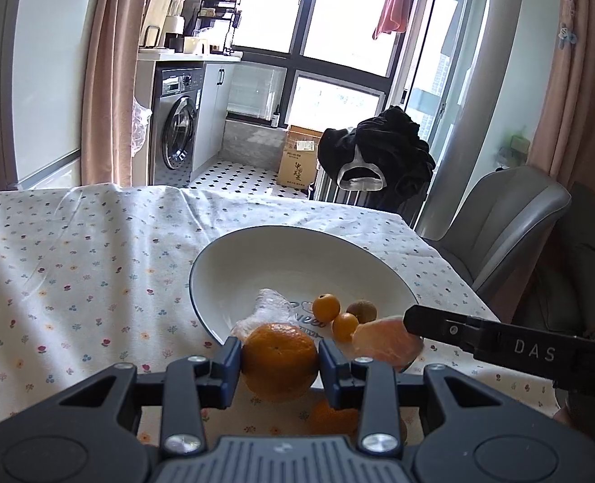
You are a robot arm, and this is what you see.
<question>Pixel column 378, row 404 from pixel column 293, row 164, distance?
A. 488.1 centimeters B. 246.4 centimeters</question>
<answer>B</answer>
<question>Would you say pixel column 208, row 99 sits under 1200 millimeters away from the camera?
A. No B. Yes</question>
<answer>A</answer>
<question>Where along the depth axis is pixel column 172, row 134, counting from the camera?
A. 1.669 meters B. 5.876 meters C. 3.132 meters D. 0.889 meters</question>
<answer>A</answer>
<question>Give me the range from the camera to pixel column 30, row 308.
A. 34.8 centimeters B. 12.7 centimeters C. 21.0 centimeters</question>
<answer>C</answer>
